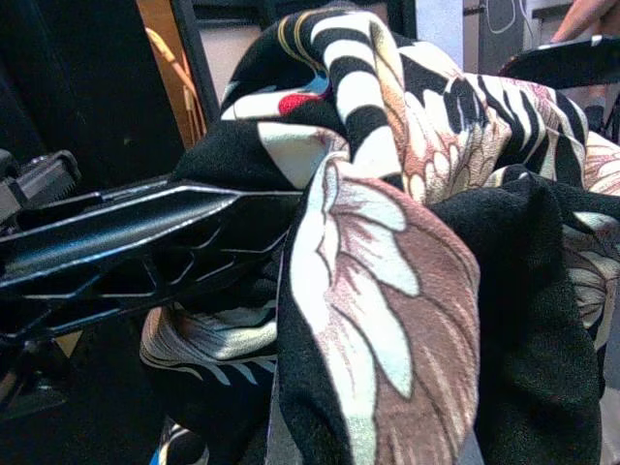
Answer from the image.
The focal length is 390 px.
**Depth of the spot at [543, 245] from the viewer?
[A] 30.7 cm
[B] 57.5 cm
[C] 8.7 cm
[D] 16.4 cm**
C

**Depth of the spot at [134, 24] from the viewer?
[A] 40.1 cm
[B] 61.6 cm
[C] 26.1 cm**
A

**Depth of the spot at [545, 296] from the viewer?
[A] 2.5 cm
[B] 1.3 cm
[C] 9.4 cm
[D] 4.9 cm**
C

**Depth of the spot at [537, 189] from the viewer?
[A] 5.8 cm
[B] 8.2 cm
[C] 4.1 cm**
B

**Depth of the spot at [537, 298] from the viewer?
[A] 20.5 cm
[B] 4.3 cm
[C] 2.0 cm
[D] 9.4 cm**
D

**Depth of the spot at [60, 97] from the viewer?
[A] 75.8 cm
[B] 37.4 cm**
B

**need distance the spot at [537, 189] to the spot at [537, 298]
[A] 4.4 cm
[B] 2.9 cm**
B

